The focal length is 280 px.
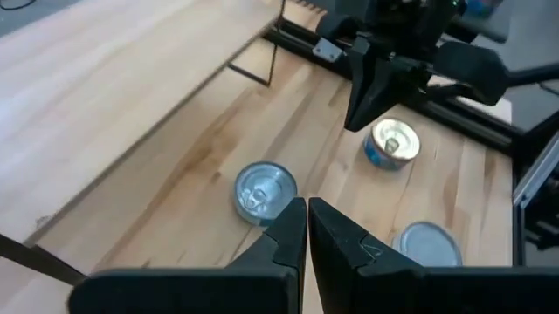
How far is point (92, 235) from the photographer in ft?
1.11

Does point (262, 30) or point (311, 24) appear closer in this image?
point (262, 30)

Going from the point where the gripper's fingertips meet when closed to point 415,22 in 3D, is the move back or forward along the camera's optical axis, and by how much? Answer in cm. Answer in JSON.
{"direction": "forward", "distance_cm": 11.7}

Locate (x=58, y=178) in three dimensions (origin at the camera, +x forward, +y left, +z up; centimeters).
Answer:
(22.4, 17.9, -1.5)

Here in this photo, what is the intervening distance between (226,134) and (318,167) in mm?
156

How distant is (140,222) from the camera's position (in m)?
0.36

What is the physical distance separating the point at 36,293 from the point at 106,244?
7.6 cm

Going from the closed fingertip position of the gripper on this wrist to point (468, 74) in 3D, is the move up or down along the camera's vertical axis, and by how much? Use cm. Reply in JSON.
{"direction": "up", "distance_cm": 7.8}

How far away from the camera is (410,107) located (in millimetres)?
569

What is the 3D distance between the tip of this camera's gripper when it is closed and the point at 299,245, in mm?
43

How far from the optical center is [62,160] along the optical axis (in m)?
0.23

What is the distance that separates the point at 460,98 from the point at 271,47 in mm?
416

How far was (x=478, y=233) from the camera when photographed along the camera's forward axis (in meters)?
0.44

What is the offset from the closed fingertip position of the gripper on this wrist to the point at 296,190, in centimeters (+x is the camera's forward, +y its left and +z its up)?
(27.7, -1.0, -2.3)

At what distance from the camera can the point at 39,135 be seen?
9.49 inches

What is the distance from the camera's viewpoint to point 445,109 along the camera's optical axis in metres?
0.57

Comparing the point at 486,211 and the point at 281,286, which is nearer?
the point at 281,286

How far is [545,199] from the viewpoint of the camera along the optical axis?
1.852 ft

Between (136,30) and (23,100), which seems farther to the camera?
(136,30)

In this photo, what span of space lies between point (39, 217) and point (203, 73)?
19.7cm

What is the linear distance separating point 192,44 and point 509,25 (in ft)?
2.66

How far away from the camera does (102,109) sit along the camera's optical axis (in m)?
0.27

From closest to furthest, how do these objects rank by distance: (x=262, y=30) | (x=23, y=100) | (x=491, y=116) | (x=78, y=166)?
(x=78, y=166) < (x=23, y=100) < (x=262, y=30) < (x=491, y=116)

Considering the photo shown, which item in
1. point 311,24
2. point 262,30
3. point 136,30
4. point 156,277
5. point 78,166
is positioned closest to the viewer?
point 156,277

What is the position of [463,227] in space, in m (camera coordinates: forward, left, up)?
(0.441, -0.285, -0.106)

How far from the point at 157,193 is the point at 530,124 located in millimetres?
683

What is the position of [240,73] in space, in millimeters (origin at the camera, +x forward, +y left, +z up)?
(540, 79, 165)
